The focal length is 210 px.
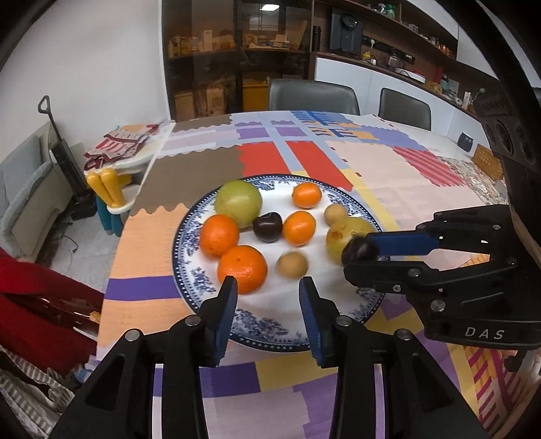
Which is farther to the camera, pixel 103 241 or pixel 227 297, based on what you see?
pixel 103 241

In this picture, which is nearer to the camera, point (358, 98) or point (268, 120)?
point (268, 120)

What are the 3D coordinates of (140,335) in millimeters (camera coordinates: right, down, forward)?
(-53, 44, 66)

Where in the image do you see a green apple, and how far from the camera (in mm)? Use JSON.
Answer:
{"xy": [238, 203], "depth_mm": 193}

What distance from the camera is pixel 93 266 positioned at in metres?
0.975

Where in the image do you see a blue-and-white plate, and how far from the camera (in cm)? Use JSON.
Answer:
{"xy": [189, 290], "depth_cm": 15.7}

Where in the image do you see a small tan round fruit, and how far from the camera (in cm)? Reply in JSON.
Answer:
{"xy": [292, 265], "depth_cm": 15.8}

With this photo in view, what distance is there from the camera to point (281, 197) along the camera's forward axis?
0.841 feet

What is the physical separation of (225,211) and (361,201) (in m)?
0.186

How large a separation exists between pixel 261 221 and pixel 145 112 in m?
1.561

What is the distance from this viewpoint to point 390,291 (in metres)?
0.099

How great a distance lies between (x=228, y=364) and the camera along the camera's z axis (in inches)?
5.13

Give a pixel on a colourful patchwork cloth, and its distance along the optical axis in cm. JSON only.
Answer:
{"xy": [389, 176], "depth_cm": 32.5}

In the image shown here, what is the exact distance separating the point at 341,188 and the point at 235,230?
0.182 m

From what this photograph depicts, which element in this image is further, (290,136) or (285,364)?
(290,136)

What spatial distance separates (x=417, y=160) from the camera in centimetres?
39.8

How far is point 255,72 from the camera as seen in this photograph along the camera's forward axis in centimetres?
101.9

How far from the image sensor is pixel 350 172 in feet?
1.046

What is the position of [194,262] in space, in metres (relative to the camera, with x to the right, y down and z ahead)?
(-0.067, 0.030, 0.180)

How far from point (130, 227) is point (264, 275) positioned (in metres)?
0.182

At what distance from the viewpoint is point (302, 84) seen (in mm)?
594
